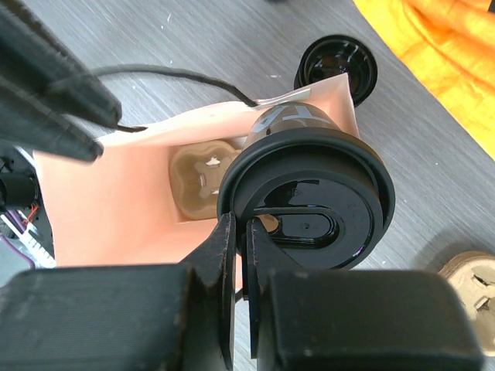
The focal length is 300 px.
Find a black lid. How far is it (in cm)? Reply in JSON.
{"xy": [336, 54], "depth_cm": 35.6}
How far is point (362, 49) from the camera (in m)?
0.344
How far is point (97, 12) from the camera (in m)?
0.481
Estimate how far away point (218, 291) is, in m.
0.072
